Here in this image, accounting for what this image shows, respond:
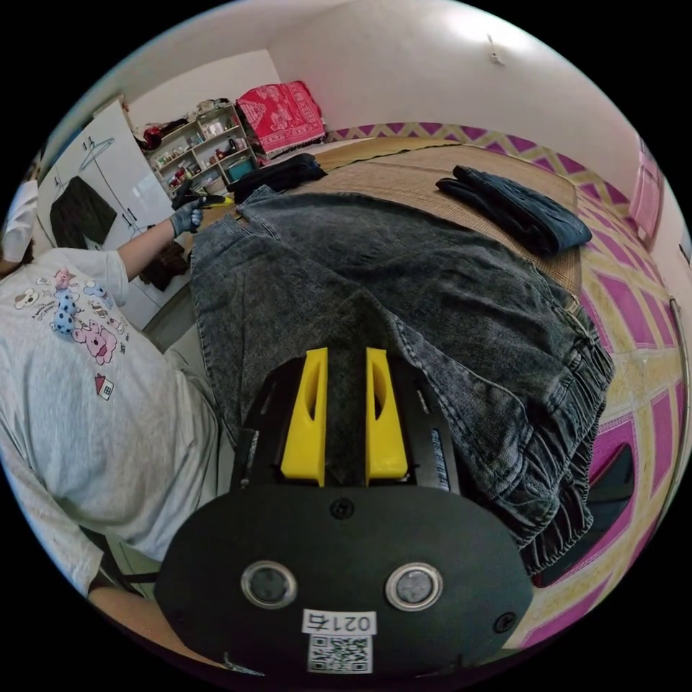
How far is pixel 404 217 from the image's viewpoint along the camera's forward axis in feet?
1.084

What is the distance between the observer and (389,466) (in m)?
0.061

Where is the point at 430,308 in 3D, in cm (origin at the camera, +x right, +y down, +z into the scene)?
(9.2, -4.8, 21.7)

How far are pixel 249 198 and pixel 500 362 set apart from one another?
91.0cm

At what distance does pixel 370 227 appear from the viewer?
1.090 ft

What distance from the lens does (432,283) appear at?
0.234 metres

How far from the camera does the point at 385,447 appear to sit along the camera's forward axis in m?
0.067

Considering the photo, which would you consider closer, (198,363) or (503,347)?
(503,347)

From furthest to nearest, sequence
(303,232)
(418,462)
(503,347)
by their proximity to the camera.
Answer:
(303,232) → (503,347) → (418,462)

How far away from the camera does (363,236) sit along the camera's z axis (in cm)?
31.8

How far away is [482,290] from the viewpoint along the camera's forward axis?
21.2cm

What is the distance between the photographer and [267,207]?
0.520 m

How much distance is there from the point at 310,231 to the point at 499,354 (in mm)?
390

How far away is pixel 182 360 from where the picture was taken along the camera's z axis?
451 mm

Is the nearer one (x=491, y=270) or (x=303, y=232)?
(x=491, y=270)

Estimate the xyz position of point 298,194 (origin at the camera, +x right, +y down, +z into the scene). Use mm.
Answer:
(-152, -472, 495)

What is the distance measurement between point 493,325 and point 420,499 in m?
0.207

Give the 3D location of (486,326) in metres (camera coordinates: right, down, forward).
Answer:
(0.146, -0.027, 0.188)

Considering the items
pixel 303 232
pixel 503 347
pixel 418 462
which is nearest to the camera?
pixel 418 462

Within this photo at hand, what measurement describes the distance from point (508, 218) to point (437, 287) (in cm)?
25.5

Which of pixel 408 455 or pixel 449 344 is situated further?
pixel 449 344

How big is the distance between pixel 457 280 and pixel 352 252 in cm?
16.3

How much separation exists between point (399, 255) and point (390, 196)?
0.913 ft
